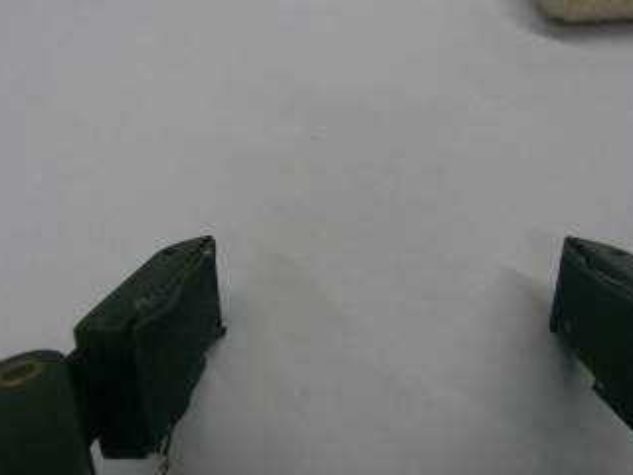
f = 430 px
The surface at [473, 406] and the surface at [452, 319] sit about 2.1 cm from each other.
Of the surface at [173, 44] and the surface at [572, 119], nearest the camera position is the surface at [572, 119].
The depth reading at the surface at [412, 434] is 10.0 cm.
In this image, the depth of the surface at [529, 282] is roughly 11.2 cm.
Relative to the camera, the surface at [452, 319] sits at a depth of 10.8 cm.
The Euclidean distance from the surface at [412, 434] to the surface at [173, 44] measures 14.9 cm.
